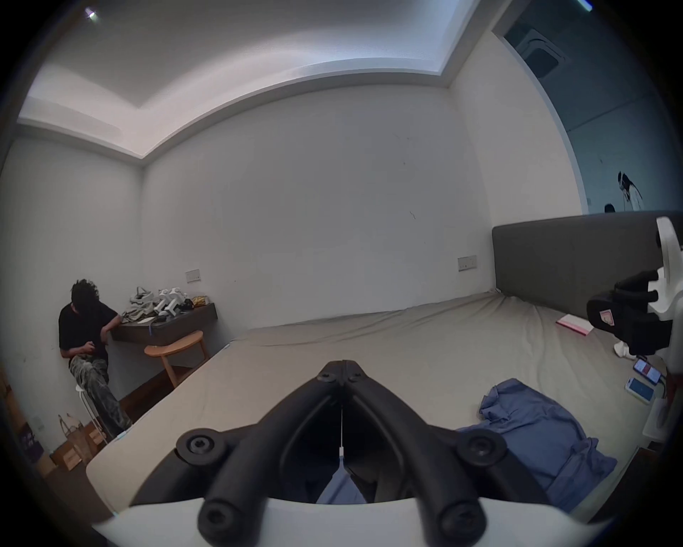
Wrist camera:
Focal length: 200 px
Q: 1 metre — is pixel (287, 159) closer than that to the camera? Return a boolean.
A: False
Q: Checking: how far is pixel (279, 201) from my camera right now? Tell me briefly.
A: Looks like 1.35 metres.
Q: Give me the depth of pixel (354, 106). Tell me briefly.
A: About 1.25 metres from the camera.
